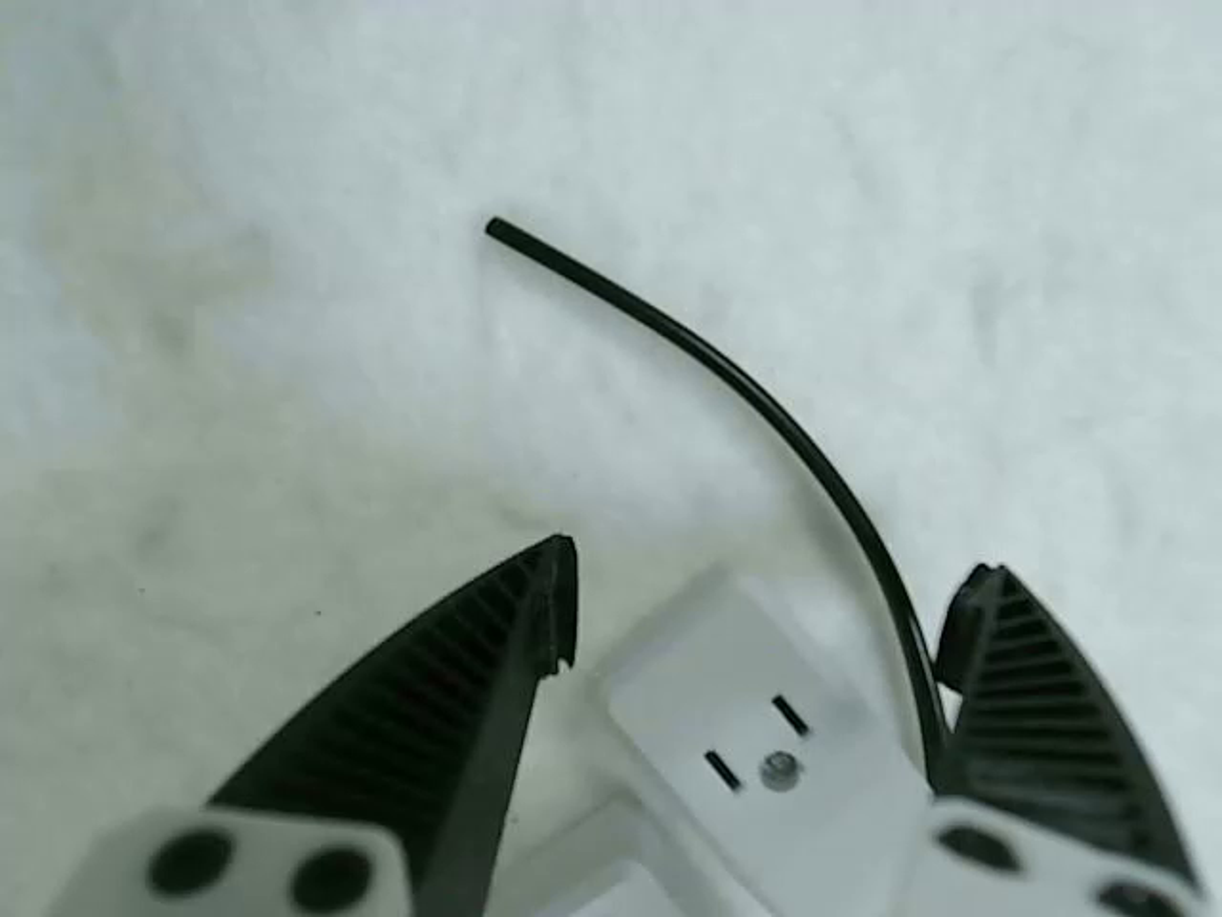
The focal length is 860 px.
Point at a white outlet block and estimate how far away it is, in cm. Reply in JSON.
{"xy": [701, 686], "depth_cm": 12.3}
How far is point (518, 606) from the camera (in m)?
0.112
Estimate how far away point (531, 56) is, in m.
0.142
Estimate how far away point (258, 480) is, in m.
0.147
